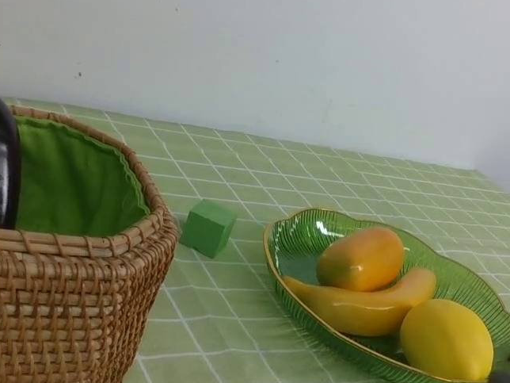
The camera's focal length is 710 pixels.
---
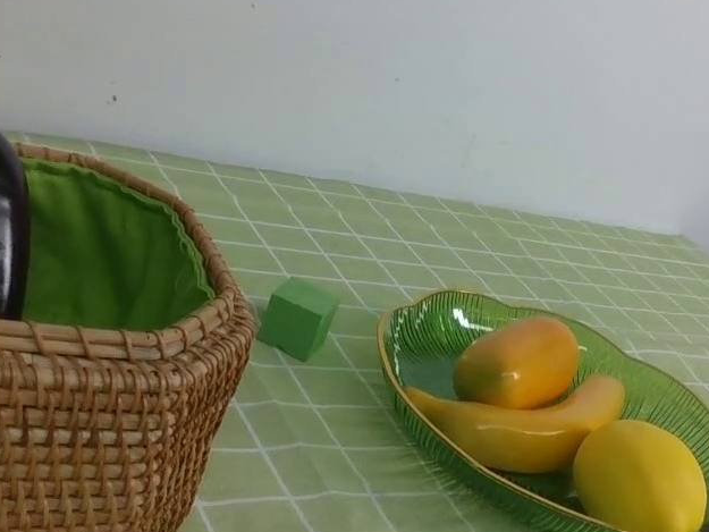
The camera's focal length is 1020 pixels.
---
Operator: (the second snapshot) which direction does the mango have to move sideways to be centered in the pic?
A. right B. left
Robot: B
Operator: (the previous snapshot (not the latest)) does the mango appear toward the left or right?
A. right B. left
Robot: A
